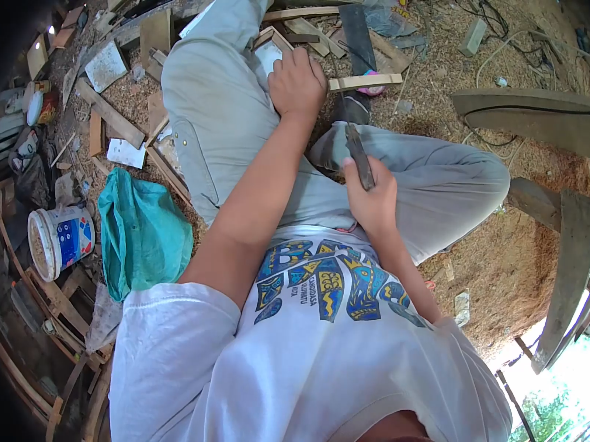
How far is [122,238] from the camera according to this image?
0.50 m

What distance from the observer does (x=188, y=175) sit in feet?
1.14

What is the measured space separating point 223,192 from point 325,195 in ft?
0.57

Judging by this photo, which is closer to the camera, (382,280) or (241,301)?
(241,301)

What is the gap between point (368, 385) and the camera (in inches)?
5.08

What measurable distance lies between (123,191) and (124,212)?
0.07m

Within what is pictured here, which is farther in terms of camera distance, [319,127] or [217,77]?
[319,127]

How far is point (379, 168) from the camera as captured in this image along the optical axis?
0.31 meters

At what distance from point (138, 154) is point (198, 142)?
0.51 meters

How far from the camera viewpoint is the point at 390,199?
315 mm

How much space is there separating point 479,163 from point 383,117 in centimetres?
33.4

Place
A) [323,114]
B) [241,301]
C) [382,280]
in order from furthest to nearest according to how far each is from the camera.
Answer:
[323,114], [382,280], [241,301]

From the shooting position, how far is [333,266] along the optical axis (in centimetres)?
23.3

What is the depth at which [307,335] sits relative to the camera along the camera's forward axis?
0.15 meters

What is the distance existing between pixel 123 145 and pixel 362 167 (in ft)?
2.74

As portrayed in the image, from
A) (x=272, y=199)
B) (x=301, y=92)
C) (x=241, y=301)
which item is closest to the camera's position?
(x=241, y=301)

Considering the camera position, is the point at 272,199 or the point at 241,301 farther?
the point at 272,199

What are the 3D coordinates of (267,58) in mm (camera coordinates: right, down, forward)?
(-65, -328, 371)

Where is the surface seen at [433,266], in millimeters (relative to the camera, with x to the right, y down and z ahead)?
(576, 191, 806)

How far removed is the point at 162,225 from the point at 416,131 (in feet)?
2.87

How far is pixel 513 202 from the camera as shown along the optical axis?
604mm

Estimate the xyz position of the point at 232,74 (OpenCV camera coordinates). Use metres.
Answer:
(-0.109, -0.238, 0.303)

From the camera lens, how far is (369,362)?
15.0 centimetres
